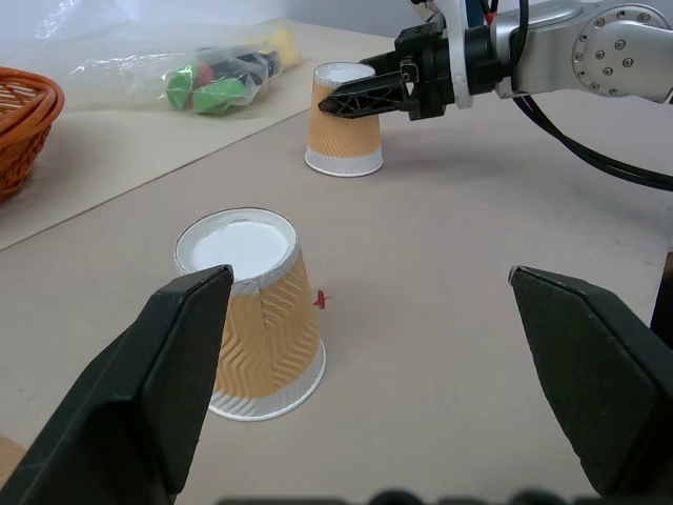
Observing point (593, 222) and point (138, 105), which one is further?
point (138, 105)

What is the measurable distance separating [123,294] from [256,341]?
0.133 metres

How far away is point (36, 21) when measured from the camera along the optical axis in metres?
0.555

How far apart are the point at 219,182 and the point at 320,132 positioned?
98 mm

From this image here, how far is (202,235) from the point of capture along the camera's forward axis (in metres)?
0.178

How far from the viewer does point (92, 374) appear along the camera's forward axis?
0.062 m

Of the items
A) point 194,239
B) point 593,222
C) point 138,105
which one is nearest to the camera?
point 194,239

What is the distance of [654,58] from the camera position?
0.819ft

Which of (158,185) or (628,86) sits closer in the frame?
(628,86)

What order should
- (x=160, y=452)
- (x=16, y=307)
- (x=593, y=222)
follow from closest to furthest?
(x=160, y=452)
(x=16, y=307)
(x=593, y=222)

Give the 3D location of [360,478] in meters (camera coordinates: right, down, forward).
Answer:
(0.010, 0.096, 0.176)

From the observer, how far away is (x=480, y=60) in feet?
0.963

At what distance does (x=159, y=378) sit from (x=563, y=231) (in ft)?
1.048

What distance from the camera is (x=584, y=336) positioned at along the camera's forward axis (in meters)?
0.074

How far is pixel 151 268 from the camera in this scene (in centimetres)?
27.7

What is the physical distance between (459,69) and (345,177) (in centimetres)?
12.7

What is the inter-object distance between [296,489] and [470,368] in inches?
4.19

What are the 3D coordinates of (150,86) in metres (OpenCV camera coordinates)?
(-0.217, -0.196, 0.481)

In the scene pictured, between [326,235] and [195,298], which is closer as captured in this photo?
[195,298]

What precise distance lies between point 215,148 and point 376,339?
0.903 ft

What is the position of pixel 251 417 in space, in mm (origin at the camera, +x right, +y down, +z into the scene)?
(-40, 78, 197)

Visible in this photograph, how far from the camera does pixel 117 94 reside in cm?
48.5

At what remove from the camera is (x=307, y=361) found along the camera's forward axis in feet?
0.663
